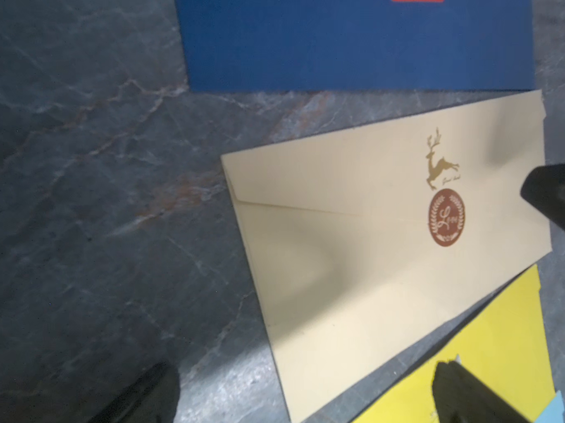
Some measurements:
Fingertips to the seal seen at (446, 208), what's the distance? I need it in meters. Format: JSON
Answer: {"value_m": 0.113}
